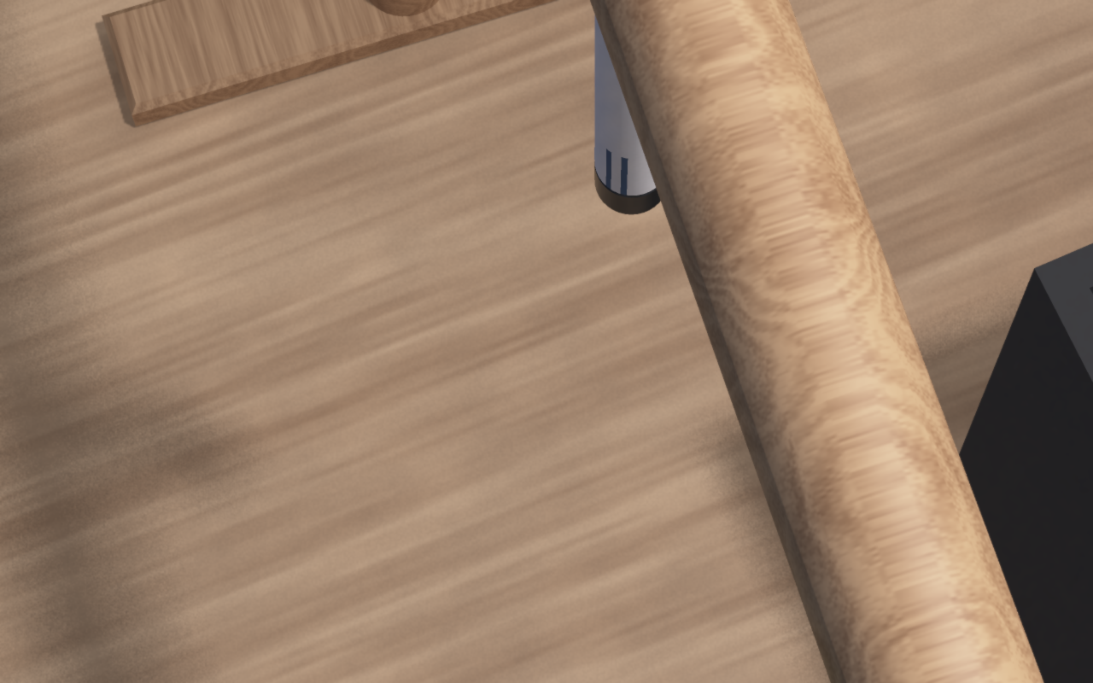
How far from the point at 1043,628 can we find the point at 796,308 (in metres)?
0.37

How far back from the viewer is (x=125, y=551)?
824 mm

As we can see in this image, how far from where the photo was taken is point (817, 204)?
1.243 feet

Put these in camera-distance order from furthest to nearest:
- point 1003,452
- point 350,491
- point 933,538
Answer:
1. point 350,491
2. point 1003,452
3. point 933,538

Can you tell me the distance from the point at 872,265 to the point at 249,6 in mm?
498

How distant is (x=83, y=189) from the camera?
0.85 m

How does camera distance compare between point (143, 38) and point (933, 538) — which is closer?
point (933, 538)

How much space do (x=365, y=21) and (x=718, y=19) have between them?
47.6 centimetres

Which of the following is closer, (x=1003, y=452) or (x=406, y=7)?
(x=1003, y=452)

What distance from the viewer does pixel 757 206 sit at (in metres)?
0.38

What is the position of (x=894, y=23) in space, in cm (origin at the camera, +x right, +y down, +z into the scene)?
(9.4, -8.5, 86.5)

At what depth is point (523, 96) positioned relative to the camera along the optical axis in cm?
86.0

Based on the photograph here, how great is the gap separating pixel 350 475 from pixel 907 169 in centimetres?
16.8

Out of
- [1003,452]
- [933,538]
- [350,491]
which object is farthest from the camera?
[350,491]

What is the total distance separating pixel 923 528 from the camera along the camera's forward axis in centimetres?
36.6

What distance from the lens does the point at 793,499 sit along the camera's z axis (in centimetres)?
37.3

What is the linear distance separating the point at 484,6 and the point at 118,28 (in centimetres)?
9.7

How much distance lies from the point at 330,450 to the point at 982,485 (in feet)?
0.61

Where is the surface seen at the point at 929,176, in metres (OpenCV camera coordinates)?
(0.101, -0.044, 0.852)

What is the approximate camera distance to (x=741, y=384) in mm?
378

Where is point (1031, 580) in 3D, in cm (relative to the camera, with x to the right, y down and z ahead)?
(10.8, 5.3, 71.9)

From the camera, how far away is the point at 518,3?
86.1cm

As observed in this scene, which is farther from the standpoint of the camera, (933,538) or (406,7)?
(406,7)
